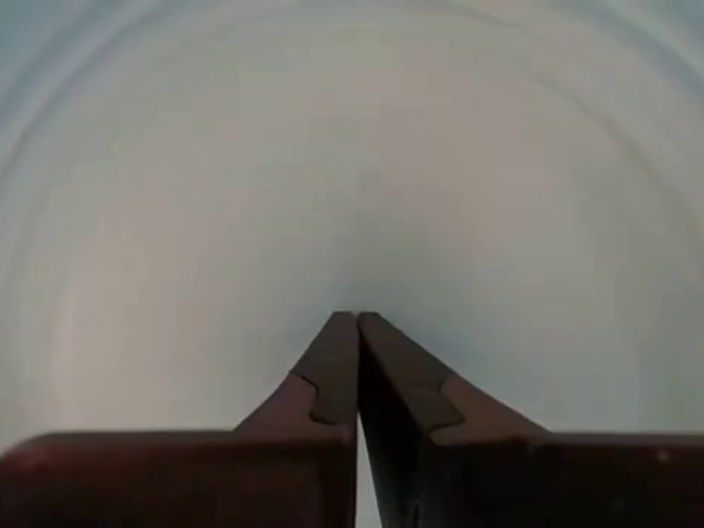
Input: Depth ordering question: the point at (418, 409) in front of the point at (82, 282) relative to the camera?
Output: yes
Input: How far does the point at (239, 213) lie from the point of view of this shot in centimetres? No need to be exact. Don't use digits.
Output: eleven centimetres
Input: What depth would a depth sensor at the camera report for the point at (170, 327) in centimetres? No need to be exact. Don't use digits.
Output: twelve centimetres
